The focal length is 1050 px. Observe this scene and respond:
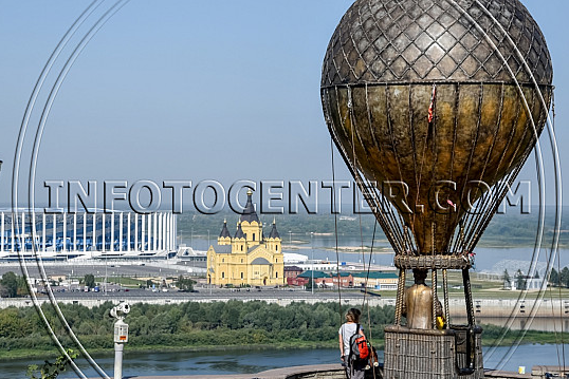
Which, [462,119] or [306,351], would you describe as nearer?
[462,119]

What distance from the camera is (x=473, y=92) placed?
12297mm

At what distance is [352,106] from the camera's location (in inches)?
504

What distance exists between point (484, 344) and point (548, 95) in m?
66.5

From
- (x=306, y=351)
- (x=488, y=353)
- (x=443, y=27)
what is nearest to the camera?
(x=443, y=27)

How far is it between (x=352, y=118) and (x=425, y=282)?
7.84ft

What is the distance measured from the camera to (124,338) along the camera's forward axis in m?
13.0

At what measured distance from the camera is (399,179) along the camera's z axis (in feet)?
42.7

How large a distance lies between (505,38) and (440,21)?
32.3 inches

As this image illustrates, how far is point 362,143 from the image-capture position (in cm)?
1298

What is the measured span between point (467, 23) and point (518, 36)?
72 cm

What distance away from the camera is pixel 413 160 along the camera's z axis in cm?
1273

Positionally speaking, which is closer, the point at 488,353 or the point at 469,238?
the point at 469,238

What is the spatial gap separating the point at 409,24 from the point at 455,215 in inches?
97.4

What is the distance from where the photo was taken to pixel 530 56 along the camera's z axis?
499 inches

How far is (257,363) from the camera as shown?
67922 millimetres

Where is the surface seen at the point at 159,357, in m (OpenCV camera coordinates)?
(-8.82, 11.84, 73.73)

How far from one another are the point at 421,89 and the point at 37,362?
6535 cm

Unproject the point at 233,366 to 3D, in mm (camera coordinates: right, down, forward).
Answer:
(-3219, 11154, 65735)

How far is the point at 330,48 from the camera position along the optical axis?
13310mm

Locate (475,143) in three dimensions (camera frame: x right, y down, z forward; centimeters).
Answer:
(228, -56, 1254)

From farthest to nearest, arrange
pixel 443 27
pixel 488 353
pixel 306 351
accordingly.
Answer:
pixel 306 351, pixel 488 353, pixel 443 27
